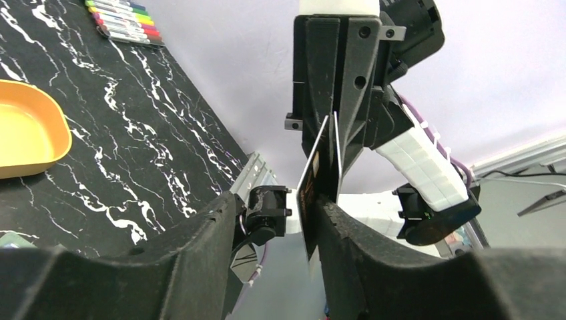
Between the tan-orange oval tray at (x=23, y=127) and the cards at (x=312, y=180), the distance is 37.9 cm.
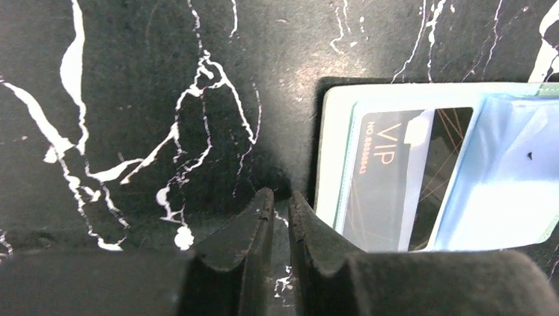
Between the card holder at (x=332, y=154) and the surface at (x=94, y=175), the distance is 9.9 cm.
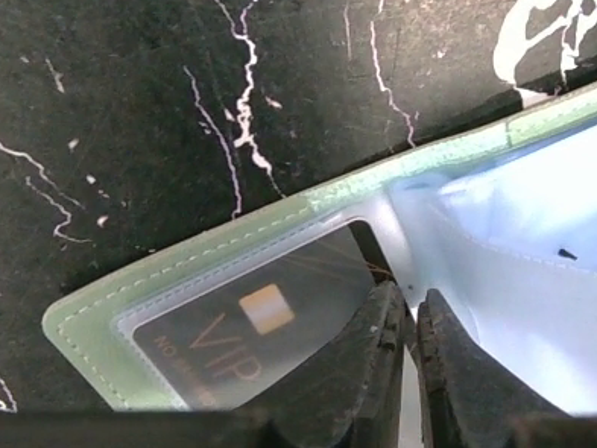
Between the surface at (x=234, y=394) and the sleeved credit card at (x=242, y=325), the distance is 2.0 cm.
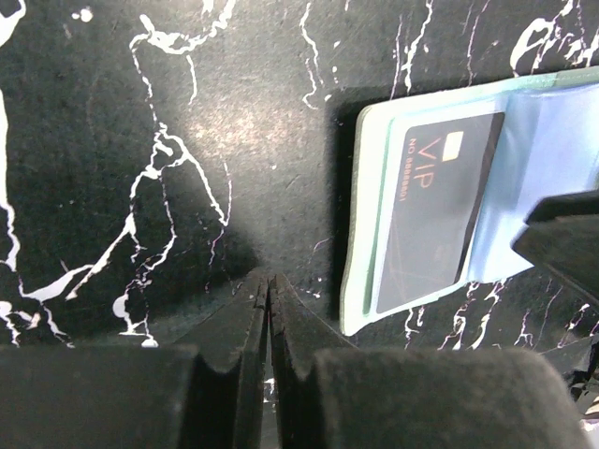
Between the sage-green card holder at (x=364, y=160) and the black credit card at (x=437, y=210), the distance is 4.9 cm.
